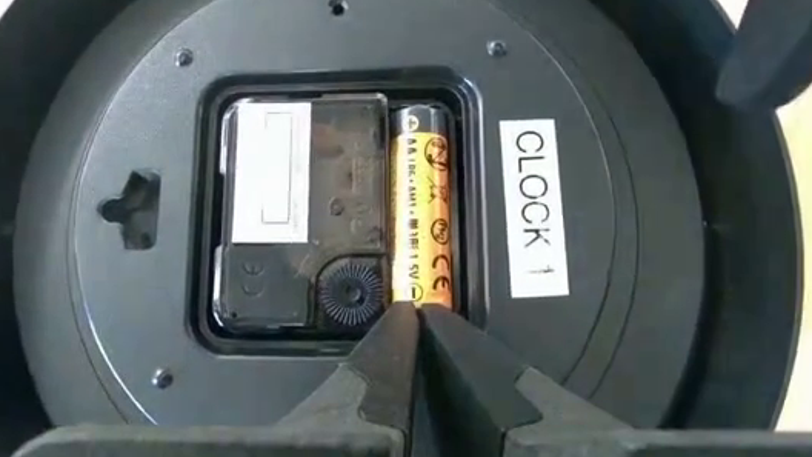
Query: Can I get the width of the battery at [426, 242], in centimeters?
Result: 1.3 cm
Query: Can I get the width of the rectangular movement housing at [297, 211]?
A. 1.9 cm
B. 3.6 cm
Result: B.
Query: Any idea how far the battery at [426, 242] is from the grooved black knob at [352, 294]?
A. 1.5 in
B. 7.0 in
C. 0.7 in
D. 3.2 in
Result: C.
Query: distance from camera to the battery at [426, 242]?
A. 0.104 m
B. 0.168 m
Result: A.
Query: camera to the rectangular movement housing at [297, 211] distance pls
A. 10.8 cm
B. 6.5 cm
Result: A.
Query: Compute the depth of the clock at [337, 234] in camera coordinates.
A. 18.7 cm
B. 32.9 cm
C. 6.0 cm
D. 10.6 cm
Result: D.
